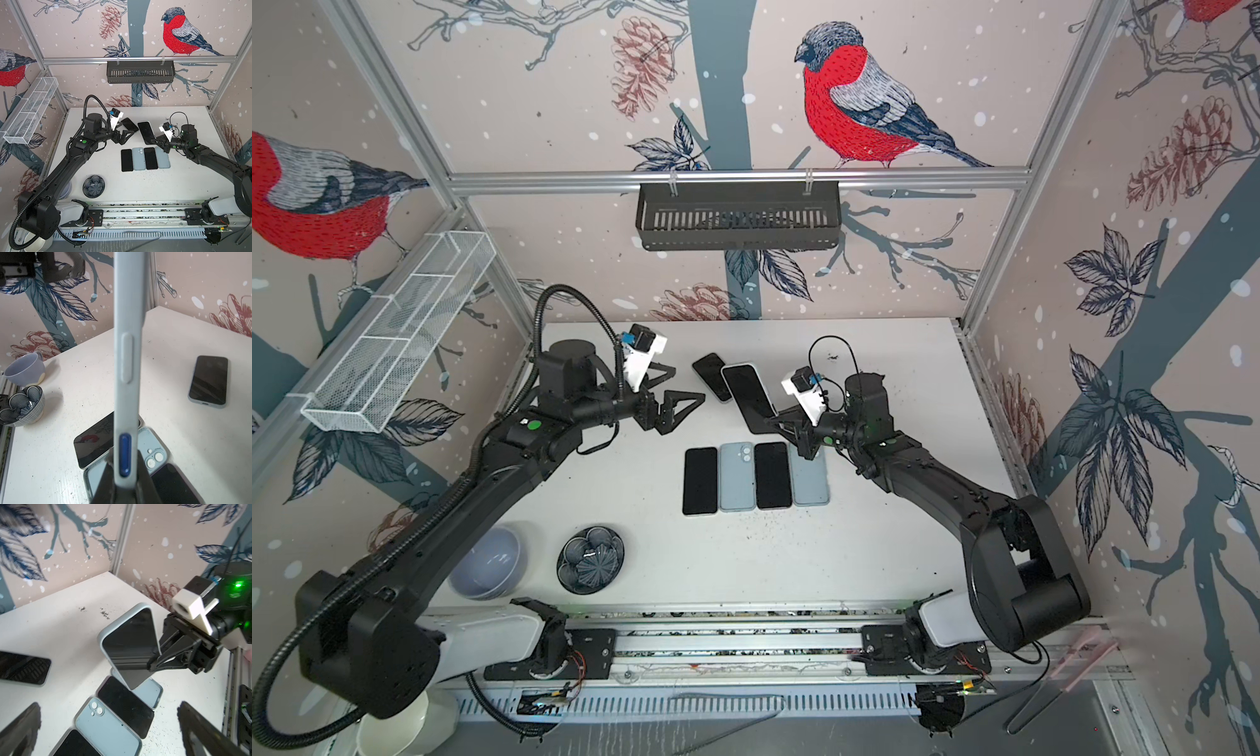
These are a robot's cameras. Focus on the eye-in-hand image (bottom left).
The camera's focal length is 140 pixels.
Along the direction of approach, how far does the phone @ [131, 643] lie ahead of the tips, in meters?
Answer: 0.089
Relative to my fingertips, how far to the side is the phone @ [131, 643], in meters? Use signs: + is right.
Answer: 0.030
